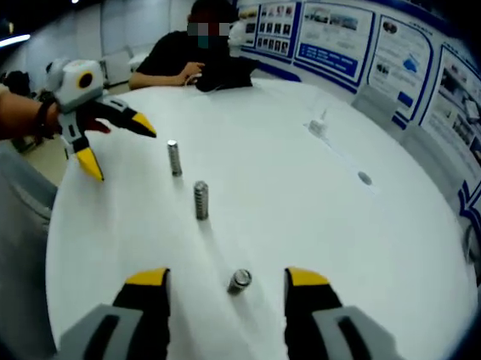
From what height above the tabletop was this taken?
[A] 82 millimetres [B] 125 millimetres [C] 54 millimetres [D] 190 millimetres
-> D
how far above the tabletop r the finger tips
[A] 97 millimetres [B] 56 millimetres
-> B
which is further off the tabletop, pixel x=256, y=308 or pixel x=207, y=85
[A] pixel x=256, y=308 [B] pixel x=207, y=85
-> B
